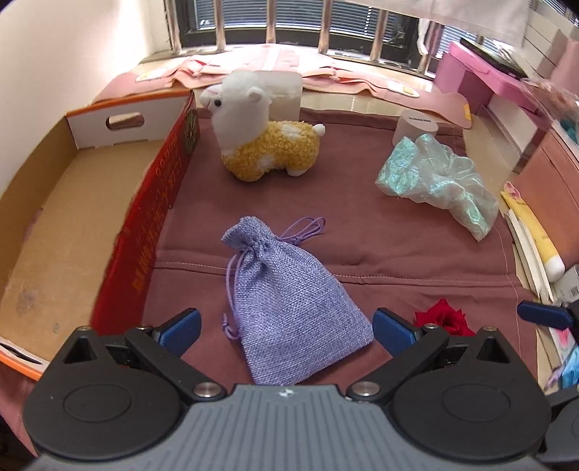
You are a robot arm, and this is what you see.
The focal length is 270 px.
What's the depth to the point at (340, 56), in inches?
21.4
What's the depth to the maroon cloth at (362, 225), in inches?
10.2
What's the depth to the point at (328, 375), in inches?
7.2
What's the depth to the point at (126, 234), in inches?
6.7
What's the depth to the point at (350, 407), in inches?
2.1
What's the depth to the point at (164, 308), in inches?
8.0
